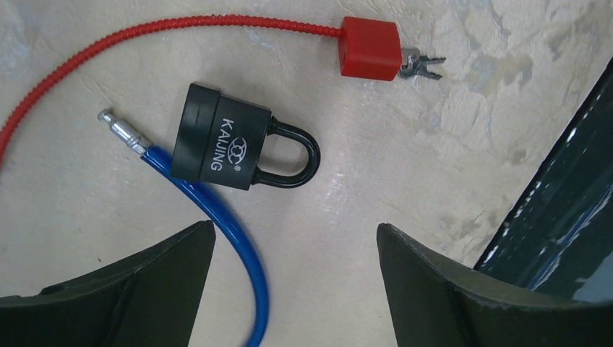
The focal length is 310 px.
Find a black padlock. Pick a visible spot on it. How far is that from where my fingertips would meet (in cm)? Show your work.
Where the fingertips would meet: pixel (294, 227), depth ≈ 14.8 cm
Black padlock: pixel (226, 126), depth ≈ 17.6 cm
Ahead = object depth - fingertip depth = 17.6 - 14.8 = 2.8 cm
Right of the fingertips ≈ -4.0 cm
Down from the fingertips ≈ -5.3 cm
Total distance = √(ahead² + right² + down²) = √(2.8² + (-4.0)² + (-5.3)²) = 7.2 cm
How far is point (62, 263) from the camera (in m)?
0.23
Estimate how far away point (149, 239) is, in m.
0.23
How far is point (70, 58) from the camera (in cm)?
17.1
